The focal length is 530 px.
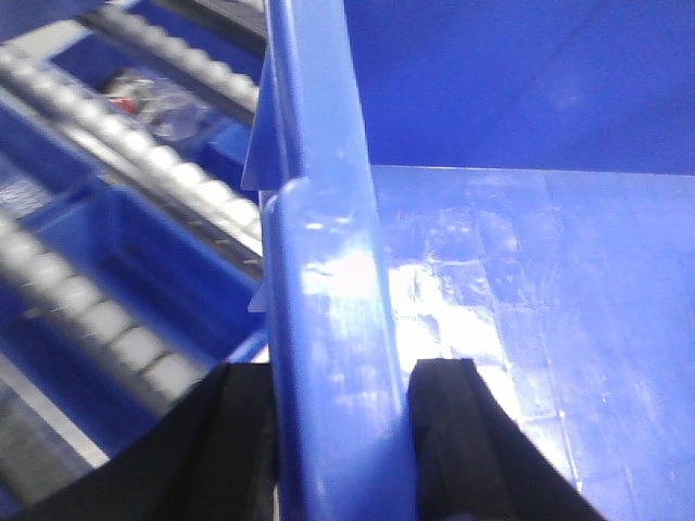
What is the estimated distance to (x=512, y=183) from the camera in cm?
33.3

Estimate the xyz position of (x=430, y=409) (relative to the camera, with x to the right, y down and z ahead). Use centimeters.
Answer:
(1.6, 2.8, 8.9)

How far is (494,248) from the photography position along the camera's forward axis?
31.4cm

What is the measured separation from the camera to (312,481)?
8.2 centimetres

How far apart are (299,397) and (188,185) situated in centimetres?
44.5

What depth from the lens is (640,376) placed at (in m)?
0.301

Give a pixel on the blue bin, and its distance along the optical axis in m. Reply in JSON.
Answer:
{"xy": [489, 272], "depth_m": 0.307}

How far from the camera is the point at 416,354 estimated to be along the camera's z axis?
1.120 ft

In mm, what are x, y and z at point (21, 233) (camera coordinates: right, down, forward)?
(-257, -4, 441)

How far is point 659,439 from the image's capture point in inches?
11.80

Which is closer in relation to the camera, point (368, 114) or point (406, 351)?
point (368, 114)

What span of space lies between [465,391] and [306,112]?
0.059 metres

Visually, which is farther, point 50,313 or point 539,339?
point 50,313

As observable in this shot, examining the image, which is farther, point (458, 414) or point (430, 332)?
point (430, 332)

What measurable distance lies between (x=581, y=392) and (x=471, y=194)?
0.408ft

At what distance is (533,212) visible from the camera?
1.081 feet

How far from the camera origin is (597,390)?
29.2cm

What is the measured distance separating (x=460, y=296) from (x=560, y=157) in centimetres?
11.3
